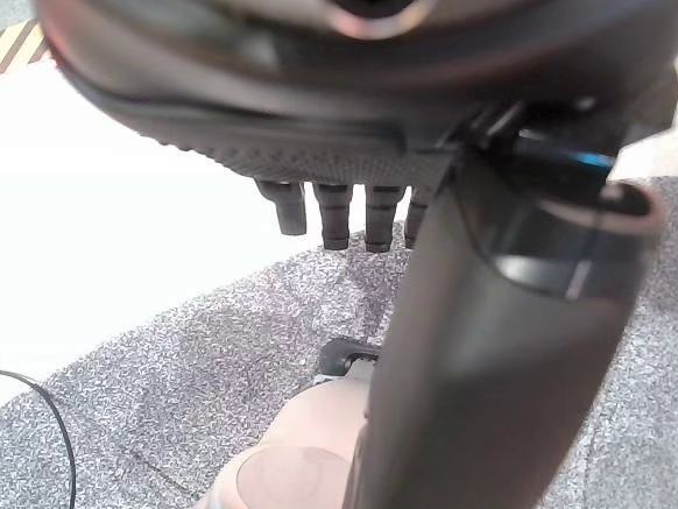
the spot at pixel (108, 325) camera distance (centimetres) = 49
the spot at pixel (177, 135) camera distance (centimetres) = 7
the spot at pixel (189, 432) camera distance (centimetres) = 46
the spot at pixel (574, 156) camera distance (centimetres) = 6
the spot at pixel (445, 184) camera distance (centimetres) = 7
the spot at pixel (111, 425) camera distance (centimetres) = 47
